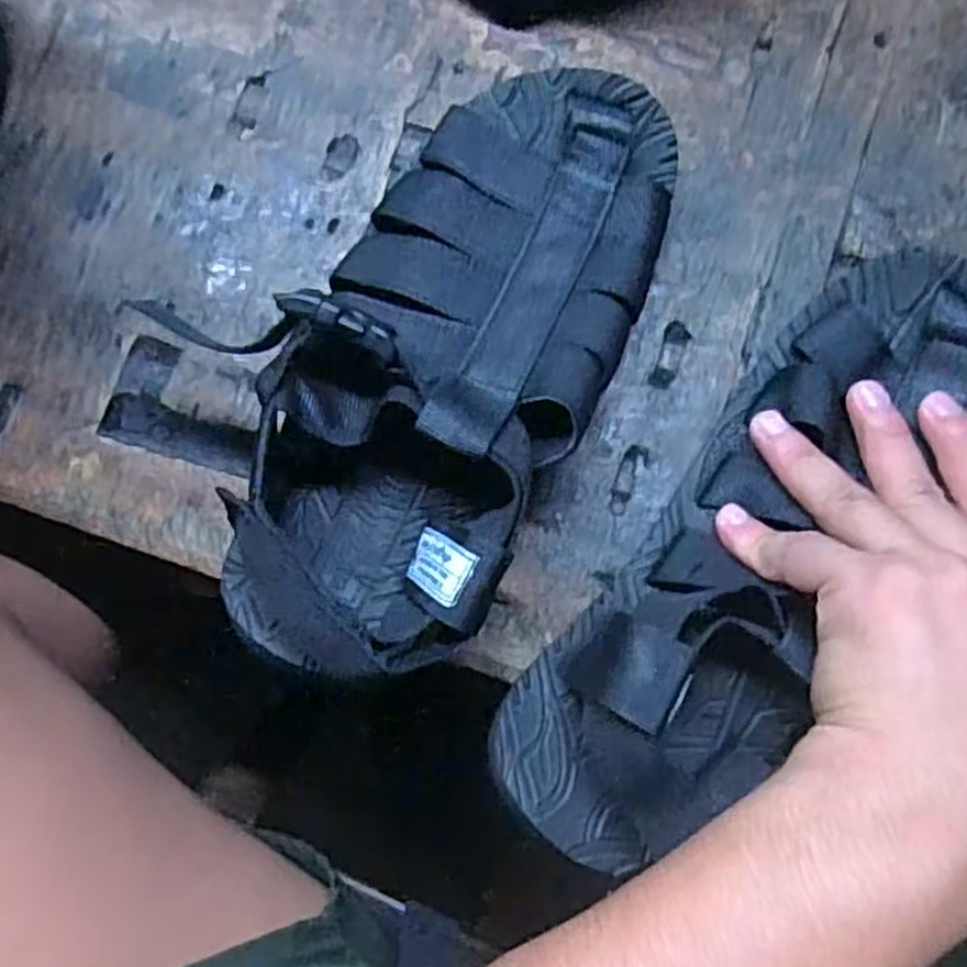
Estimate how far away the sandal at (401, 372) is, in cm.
32.9
